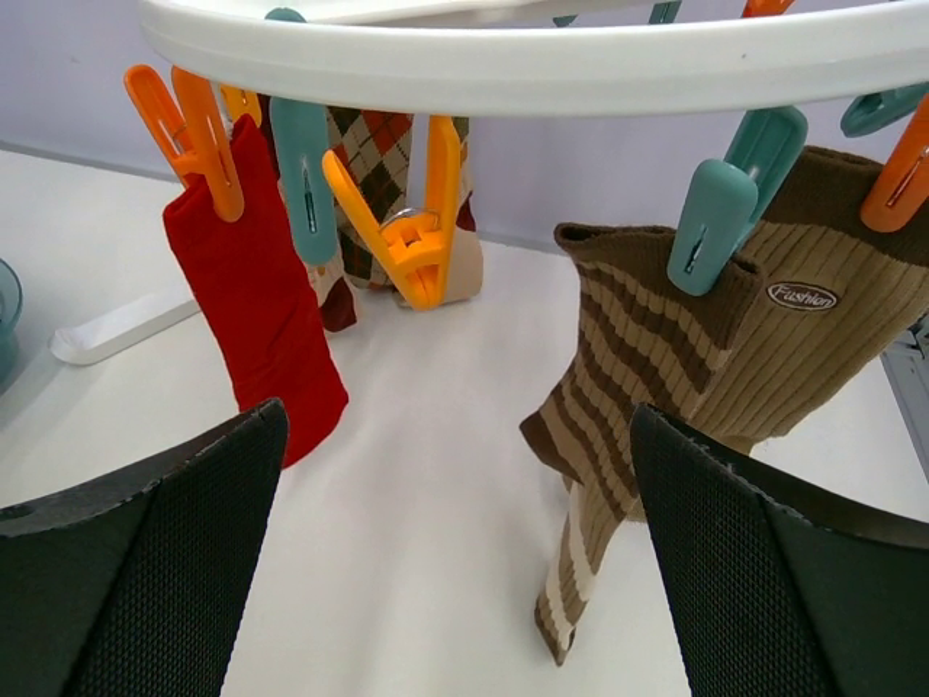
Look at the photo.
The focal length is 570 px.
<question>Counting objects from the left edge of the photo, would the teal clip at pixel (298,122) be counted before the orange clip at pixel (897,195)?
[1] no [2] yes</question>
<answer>2</answer>
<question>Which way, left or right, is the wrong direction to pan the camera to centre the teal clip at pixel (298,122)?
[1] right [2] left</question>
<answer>1</answer>
